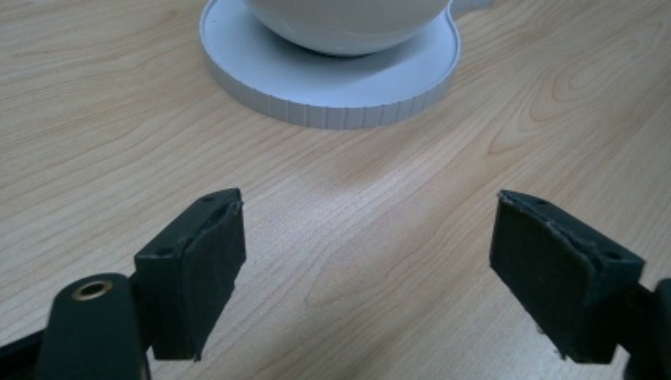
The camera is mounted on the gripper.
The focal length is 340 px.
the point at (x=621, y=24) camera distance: 28.6 cm
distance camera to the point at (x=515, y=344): 13.3 cm
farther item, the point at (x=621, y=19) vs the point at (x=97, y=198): The point at (x=621, y=19)
